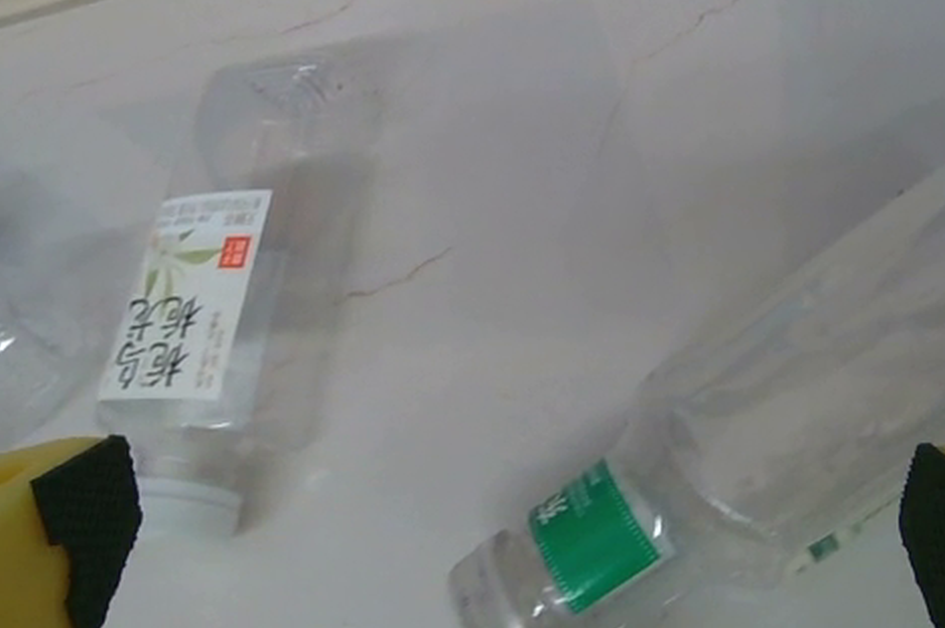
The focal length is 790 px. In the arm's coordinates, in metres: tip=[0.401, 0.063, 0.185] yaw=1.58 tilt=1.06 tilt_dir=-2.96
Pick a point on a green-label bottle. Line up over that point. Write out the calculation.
Green-label bottle: at (875, 359)
Going straight down, the gripper lands at: (667, 598)
Offset right in the image ≈ 0.058 m
Offset up in the image ≈ 0.050 m
Image right, in the arm's axes = (cos(yaw), sin(yaw)) = (cos(1.58), sin(1.58)) = (-0.009, 1.000)
Image up, in the arm's axes = (-sin(yaw), cos(yaw)) = (-1.000, -0.009)
Move = offset right × image right + offset up × image up = 0.058 × (-0.009, 1.000) + 0.050 × (-1.000, -0.009) = (-0.051, 0.058) m
Target = tip + move = (0.401, 0.063) + (-0.051, 0.058) = (0.350, 0.121) m
Length of the move = √((-0.051)² + 0.058²) = 0.077 m
Already lined up (within 0.02 m)? 0.077 ≥ 0.02, so no
